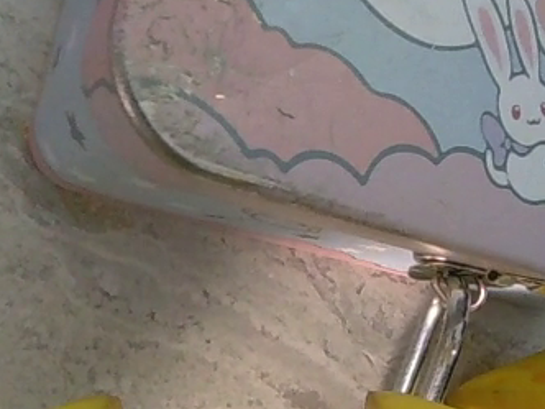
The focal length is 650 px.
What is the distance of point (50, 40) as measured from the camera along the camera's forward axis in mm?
136

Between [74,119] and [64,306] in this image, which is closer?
[74,119]

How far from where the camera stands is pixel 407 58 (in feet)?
0.29

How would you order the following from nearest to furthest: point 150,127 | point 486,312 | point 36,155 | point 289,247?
point 150,127, point 36,155, point 289,247, point 486,312

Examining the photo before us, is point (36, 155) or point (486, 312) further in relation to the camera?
point (486, 312)

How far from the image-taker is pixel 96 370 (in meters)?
0.14

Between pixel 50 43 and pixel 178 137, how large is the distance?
81 millimetres

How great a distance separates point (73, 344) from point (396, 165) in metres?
0.09

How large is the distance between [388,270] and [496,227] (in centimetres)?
8.5

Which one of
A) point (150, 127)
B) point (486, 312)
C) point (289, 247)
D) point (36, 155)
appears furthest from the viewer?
point (486, 312)

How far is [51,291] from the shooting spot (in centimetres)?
13.4

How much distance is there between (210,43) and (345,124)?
2.0cm

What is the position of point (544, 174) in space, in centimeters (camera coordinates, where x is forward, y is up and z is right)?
(10.0, 0.5, 4.1)

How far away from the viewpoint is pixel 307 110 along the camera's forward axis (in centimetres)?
8.0

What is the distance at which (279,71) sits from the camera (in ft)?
0.26

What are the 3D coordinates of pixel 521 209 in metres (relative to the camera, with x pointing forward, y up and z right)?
(0.097, -0.001, 0.037)

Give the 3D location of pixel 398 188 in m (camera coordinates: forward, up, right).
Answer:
(0.086, 0.002, 0.016)

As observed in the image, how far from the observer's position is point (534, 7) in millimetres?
102

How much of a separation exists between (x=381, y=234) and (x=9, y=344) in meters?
0.08

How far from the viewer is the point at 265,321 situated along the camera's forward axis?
15.9 cm

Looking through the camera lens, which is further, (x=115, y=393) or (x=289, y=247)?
(x=289, y=247)

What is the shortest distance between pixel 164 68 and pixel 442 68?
0.04 m

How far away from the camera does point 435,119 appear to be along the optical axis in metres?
0.09
